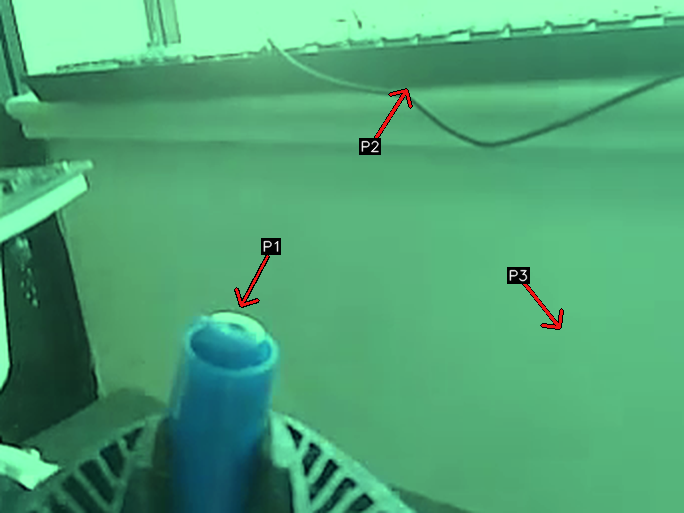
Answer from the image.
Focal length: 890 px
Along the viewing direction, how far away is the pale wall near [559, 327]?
47.0cm
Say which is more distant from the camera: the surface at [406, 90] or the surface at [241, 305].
The surface at [241, 305]
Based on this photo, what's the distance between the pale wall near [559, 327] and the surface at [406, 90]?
14.7cm
